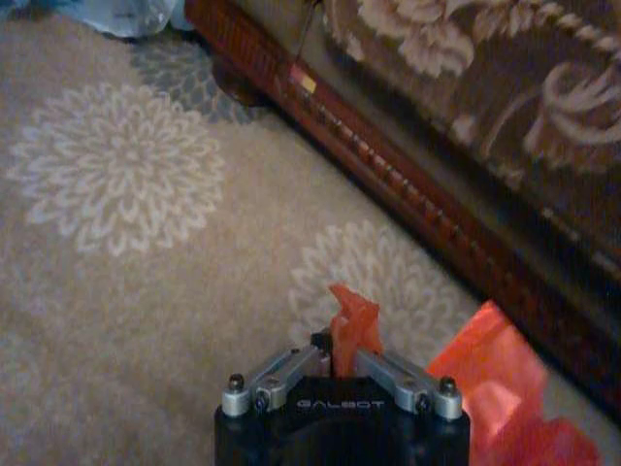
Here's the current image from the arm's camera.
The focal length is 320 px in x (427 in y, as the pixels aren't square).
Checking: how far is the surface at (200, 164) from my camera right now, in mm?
~628 millimetres

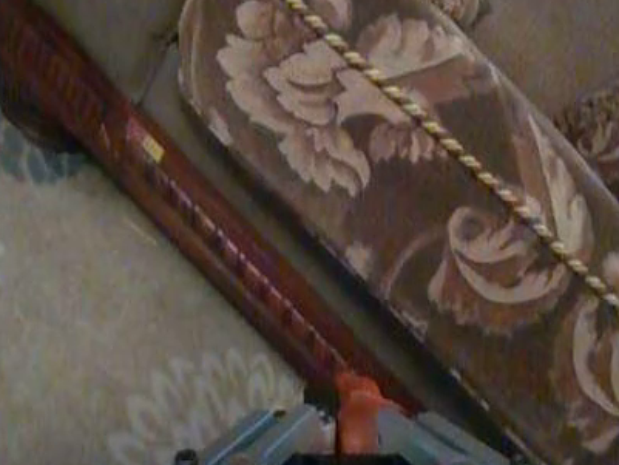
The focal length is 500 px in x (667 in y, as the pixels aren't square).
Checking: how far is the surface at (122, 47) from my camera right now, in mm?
~644 millimetres

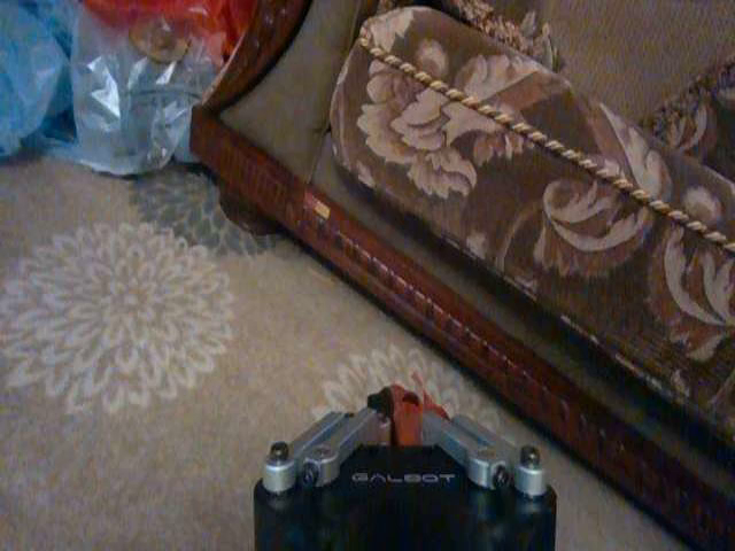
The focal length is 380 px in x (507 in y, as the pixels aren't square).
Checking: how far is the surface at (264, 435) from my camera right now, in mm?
~572 millimetres

